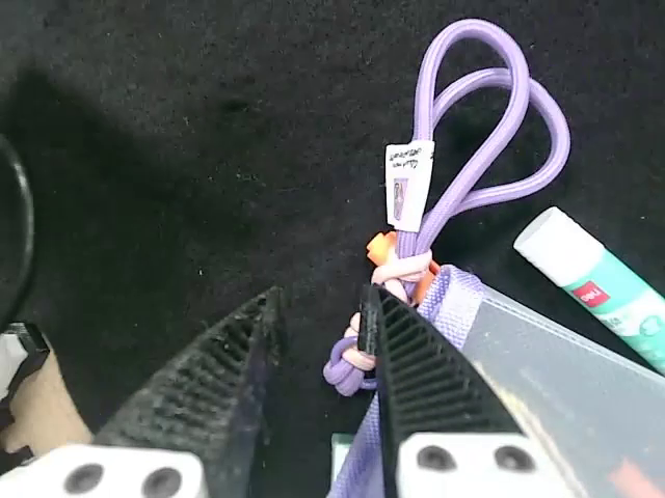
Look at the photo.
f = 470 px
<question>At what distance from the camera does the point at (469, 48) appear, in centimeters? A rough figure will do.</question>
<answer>Approximately 19 centimeters</answer>
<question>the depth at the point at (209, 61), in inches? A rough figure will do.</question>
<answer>Approximately 8 inches</answer>
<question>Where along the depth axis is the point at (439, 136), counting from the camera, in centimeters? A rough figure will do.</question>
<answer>Approximately 18 centimeters</answer>
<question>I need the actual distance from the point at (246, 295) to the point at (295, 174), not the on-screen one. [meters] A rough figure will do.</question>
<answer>Approximately 0.05 meters</answer>
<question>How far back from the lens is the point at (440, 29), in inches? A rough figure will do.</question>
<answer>Approximately 7 inches</answer>
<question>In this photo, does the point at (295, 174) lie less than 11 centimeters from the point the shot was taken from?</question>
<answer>No</answer>
